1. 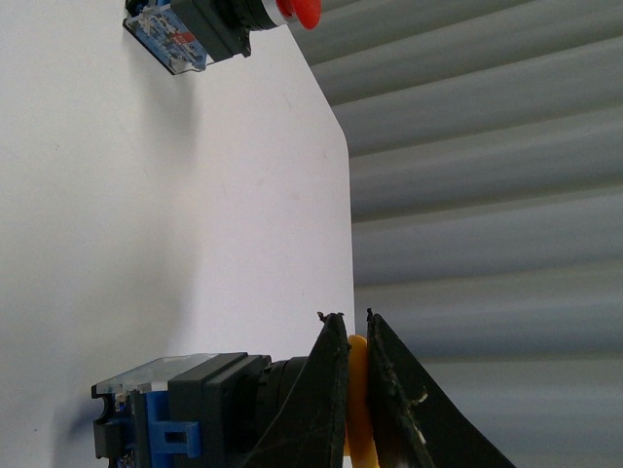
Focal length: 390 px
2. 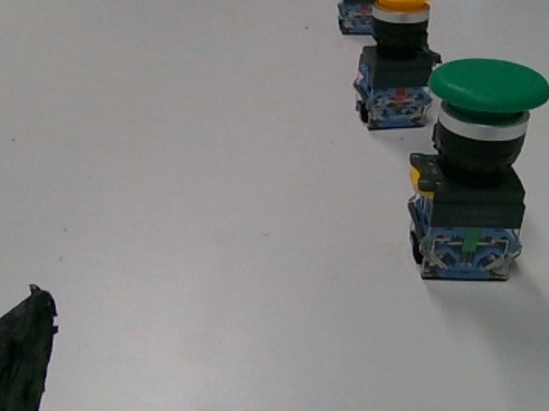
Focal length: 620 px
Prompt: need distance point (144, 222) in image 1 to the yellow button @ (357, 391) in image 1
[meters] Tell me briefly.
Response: approx 0.119 metres

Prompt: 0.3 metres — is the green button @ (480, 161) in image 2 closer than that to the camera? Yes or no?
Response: yes

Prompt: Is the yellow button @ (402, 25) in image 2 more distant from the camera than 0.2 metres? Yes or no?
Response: yes

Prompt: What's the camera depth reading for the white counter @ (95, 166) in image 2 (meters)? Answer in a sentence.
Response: The camera is 0.313 metres from the white counter @ (95, 166) in image 2.

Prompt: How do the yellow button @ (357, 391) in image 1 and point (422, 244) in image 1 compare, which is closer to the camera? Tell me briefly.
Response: Closer: the yellow button @ (357, 391) in image 1

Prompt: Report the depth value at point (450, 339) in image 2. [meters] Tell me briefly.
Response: Roughly 0.221 metres.

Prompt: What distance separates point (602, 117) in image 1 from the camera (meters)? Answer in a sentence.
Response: The depth is 0.668 metres.

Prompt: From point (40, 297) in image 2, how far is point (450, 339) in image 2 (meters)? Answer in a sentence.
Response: I get 0.162 metres.

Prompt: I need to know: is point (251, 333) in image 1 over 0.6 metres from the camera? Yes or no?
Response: no

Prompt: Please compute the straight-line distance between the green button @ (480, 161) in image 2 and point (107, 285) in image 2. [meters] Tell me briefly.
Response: Around 0.146 metres.

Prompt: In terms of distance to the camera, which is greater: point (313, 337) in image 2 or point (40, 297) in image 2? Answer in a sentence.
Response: Point (313, 337) in image 2 is further.

